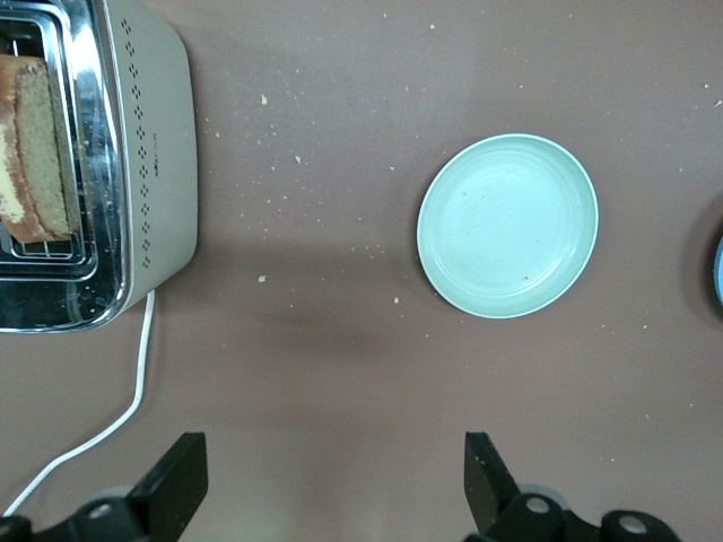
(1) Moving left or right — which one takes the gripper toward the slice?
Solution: left
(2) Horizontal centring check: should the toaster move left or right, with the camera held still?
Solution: right
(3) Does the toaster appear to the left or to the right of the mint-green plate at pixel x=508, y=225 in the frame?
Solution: left
